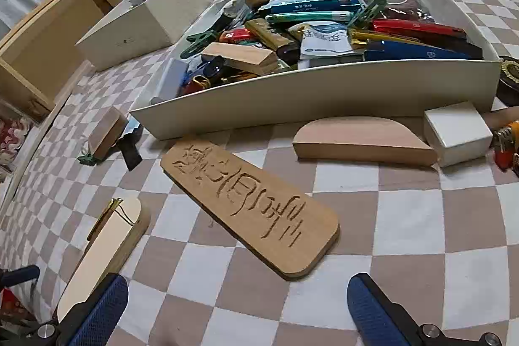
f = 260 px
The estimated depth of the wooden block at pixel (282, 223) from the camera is 0.14m.
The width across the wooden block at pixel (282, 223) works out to 0.04m.
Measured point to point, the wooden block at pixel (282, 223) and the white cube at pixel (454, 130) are 0.12m apart.
